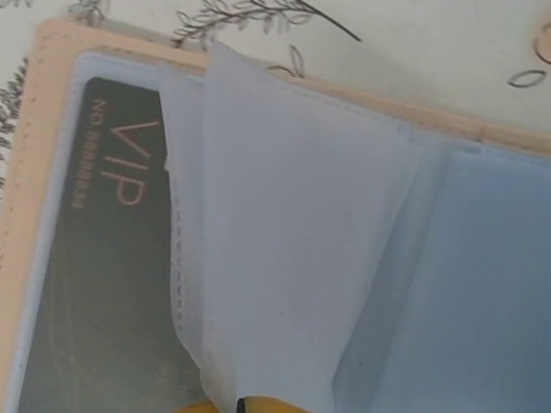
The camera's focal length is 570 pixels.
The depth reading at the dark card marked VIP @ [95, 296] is 136 millimeters.
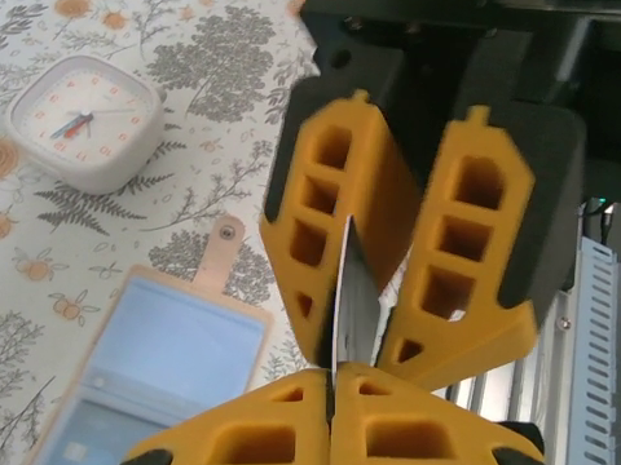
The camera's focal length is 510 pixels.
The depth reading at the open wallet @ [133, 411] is 311 millimeters.
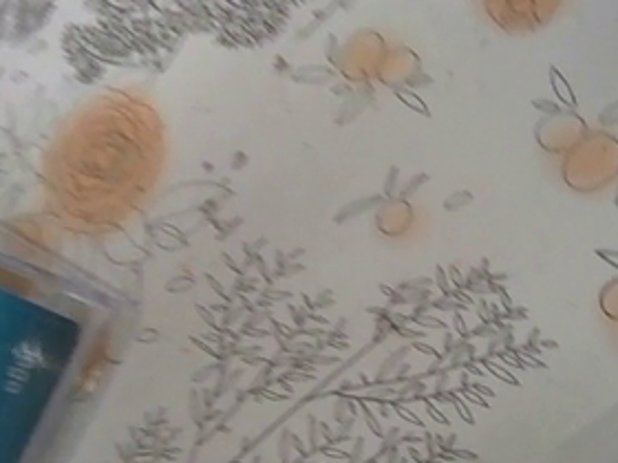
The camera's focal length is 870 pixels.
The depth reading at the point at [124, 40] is 250 millimeters.
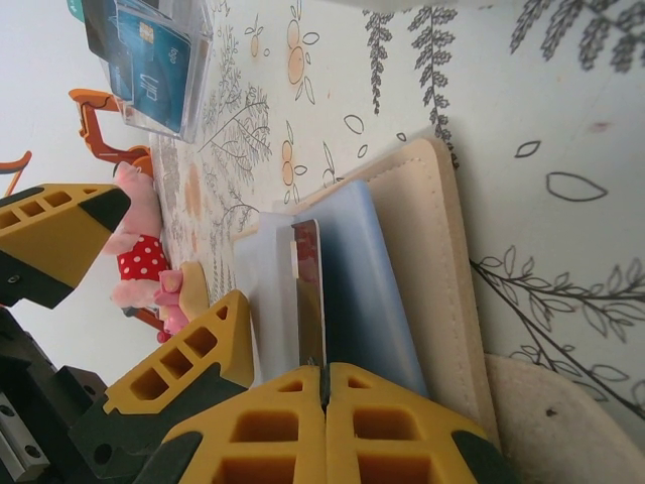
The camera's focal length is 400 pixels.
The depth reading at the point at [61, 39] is 642 millimeters.
